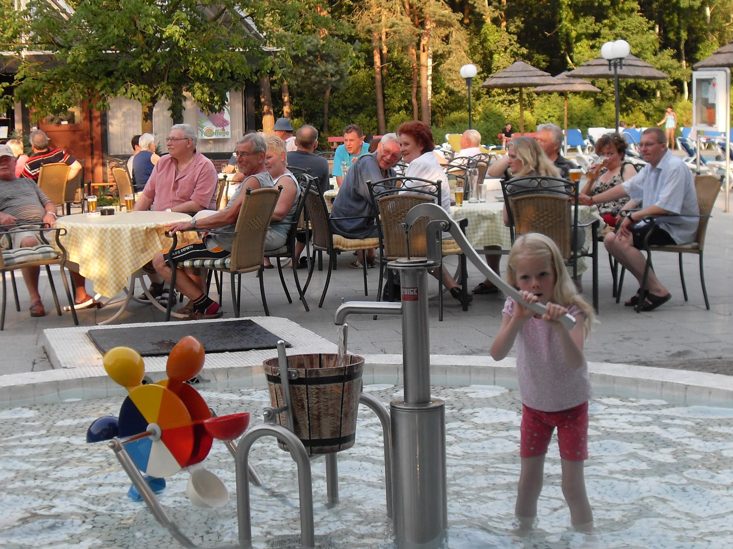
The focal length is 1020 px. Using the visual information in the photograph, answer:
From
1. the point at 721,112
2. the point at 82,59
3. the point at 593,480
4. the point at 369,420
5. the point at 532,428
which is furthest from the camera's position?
the point at 721,112

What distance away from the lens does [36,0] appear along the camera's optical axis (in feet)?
53.6

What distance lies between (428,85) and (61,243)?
3385 cm

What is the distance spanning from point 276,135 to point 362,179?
9.06ft

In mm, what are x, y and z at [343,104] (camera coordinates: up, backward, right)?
(6906, -41343, -954)

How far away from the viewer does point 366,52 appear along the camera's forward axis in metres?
41.1

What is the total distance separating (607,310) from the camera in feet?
25.1

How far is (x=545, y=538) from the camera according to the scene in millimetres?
3474

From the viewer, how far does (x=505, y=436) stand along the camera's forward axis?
4.60 meters

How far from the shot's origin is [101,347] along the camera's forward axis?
19.7ft

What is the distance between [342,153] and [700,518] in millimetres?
9684

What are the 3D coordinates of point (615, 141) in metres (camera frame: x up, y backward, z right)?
(1.14, -8.76, 2.13)

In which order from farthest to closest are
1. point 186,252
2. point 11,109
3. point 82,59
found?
1. point 11,109
2. point 82,59
3. point 186,252

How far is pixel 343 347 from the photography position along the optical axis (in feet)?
10.8

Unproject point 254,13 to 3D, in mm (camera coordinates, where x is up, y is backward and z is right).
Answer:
(4291, -16688, -1848)

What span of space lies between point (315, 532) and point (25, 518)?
1.08m

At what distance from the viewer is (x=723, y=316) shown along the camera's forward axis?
23.7 ft

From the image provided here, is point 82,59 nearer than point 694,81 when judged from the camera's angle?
Yes

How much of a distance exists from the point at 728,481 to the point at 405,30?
3456 centimetres

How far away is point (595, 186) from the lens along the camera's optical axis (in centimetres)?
887

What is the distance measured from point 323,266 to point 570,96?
109 feet

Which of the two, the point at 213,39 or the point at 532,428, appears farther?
the point at 213,39
